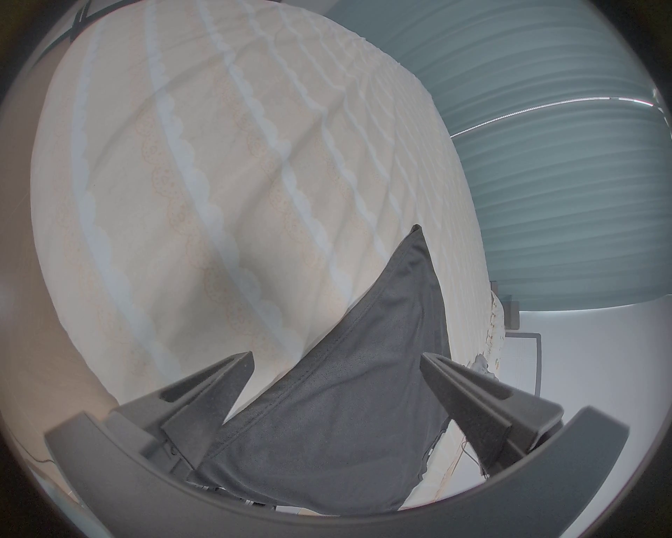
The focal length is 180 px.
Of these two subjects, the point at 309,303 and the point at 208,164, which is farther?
the point at 309,303

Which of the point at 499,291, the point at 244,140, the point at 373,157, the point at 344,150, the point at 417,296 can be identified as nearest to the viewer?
the point at 244,140

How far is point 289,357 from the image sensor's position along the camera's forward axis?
0.451 feet

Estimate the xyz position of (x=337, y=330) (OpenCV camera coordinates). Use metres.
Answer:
(0.003, 0.056, 0.164)

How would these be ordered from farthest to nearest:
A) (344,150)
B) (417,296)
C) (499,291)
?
(499,291)
(417,296)
(344,150)

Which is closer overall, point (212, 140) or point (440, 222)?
point (212, 140)

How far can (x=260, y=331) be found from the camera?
0.126 metres

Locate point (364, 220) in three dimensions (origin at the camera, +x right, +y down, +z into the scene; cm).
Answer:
(3.4, -5.6, 20.6)

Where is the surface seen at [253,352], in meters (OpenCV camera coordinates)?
(-0.060, 0.061, 0.120)

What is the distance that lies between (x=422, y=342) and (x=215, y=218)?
325 mm

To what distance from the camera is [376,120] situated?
0.255 metres

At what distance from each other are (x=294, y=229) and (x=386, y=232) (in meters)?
0.132

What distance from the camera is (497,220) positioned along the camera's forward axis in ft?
3.648

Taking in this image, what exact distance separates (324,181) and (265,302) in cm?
12.7

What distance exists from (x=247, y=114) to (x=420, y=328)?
1.145ft

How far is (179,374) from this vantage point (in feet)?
0.276

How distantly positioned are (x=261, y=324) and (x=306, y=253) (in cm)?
6.8

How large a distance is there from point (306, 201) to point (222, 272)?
0.093m

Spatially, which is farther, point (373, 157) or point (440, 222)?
point (440, 222)

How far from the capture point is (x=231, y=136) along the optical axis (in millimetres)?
113

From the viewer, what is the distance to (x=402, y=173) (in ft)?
0.929

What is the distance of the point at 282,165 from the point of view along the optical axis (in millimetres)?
142

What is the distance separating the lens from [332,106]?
7.34 inches
